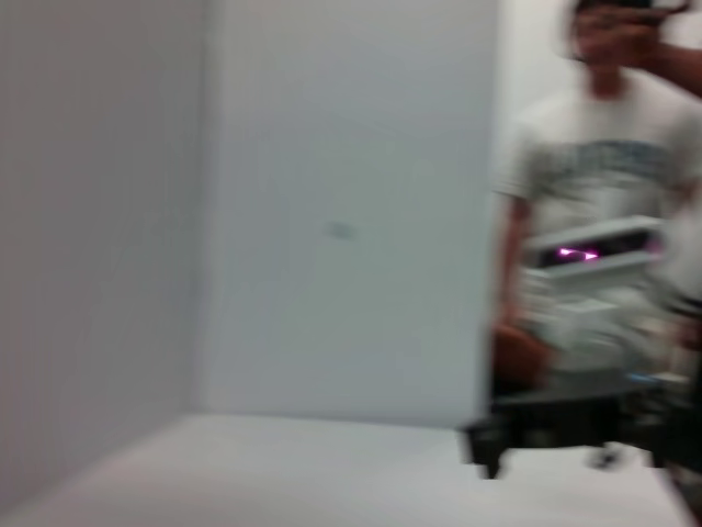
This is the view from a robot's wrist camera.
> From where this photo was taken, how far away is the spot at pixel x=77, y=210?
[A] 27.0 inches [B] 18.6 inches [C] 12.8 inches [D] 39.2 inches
A
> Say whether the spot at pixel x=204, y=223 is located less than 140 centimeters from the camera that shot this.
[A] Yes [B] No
A
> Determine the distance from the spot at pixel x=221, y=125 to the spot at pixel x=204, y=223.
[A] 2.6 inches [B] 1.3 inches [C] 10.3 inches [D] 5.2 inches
D
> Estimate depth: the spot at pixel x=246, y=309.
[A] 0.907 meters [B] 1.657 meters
A
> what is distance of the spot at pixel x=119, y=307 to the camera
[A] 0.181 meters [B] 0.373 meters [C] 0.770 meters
C
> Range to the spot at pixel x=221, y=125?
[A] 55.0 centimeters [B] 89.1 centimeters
B
